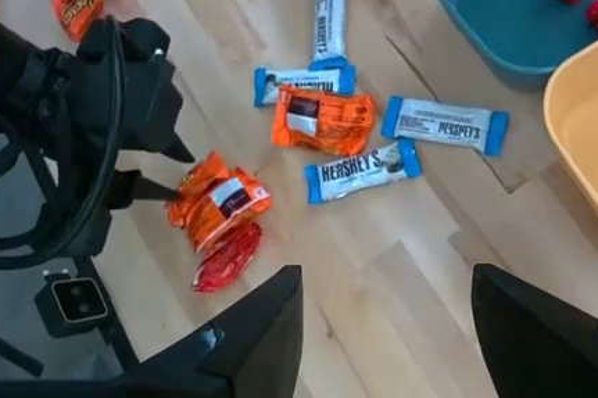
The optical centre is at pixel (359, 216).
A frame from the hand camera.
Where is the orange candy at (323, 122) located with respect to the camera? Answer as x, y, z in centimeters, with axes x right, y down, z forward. (-2.8, -7.5, 36.9)
